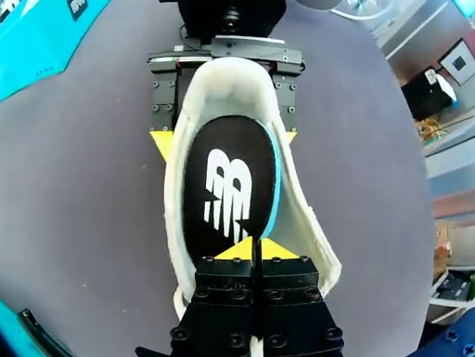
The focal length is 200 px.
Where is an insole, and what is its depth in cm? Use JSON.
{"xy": [232, 174], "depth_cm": 10.7}
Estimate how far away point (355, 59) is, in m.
0.308
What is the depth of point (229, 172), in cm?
10.7
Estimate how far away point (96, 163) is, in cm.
15.6
